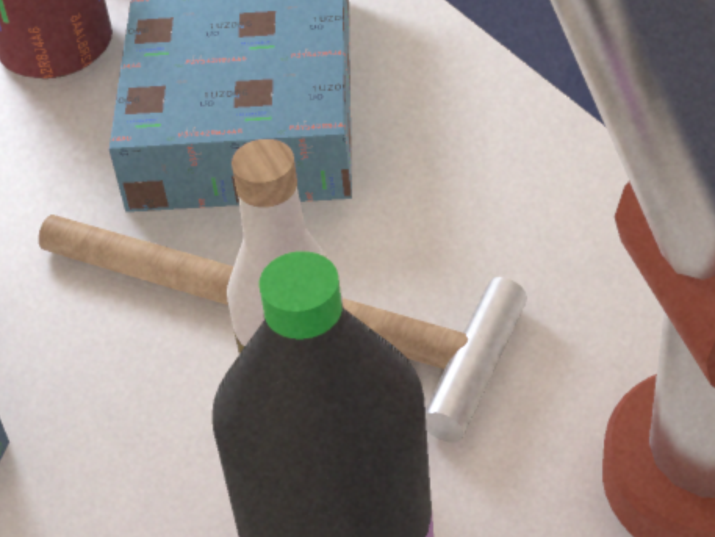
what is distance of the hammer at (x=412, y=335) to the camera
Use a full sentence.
Measured from the camera, the hammer at (x=412, y=335) is 0.918 m away.
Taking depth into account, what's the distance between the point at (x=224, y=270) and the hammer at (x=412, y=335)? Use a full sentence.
The hammer at (x=412, y=335) lies at a distance from the point at (x=224, y=270) of about 0.132 m.
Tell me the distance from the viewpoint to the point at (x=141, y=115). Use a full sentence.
Judging by eye, the point at (x=141, y=115) is 1.014 m from the camera.
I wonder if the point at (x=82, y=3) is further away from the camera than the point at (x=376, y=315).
yes
